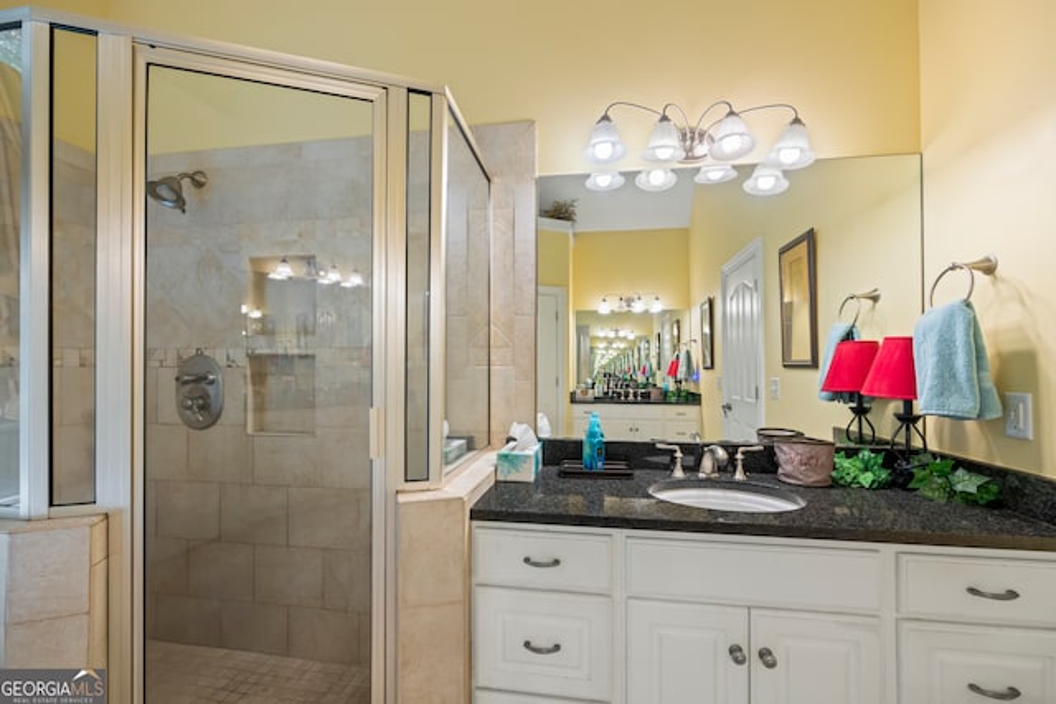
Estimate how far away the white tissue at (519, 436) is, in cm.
177.2
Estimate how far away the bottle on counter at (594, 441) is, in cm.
179.4
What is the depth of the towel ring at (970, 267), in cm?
143.3
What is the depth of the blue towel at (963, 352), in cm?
135.4
